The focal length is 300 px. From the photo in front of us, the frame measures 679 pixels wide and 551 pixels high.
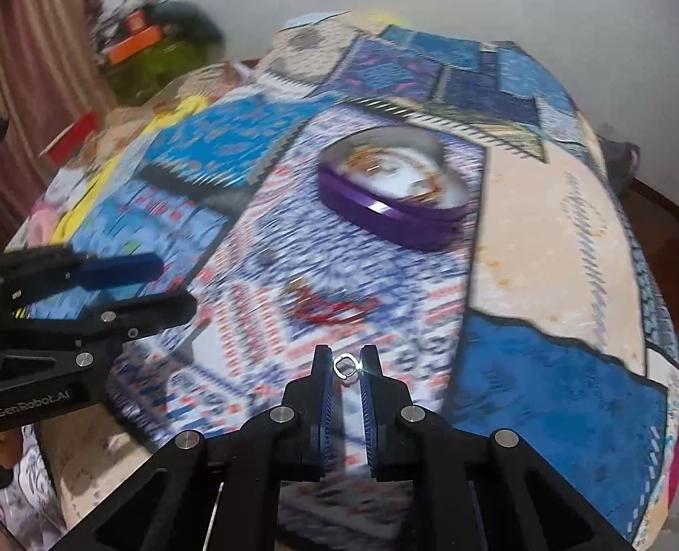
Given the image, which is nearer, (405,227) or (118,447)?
(118,447)

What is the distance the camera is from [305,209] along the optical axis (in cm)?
19.9

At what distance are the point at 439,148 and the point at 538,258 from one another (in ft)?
0.353

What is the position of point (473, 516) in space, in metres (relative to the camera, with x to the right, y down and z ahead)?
(0.026, 0.046, 0.040)

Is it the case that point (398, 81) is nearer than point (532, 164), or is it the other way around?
point (532, 164)

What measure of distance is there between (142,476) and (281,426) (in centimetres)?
3.9

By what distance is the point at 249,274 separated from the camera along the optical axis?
0.555ft

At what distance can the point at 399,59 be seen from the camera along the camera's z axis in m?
0.497

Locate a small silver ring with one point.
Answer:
(347, 366)

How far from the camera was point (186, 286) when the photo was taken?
181 millimetres

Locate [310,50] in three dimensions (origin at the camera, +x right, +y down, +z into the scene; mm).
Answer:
(-60, -466, 502)

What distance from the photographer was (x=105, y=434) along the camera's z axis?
0.321 ft

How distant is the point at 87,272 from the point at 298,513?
0.510ft

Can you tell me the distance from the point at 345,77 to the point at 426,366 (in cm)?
54.5

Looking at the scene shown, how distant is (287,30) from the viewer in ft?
1.778

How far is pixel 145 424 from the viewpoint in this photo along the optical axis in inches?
4.19

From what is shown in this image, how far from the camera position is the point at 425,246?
18.0cm

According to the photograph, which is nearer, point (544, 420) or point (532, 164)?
point (544, 420)
